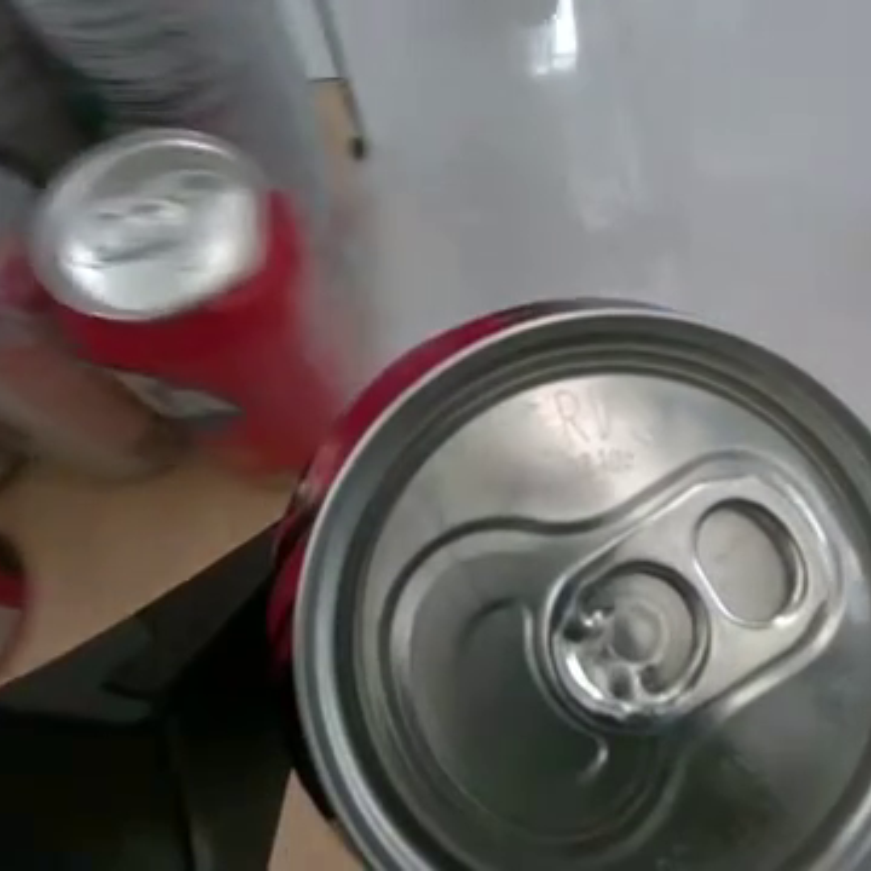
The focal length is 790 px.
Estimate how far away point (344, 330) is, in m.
0.241
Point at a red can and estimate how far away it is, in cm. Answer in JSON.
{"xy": [168, 252], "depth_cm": 18.2}
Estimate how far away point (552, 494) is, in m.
0.076
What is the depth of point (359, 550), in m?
0.074
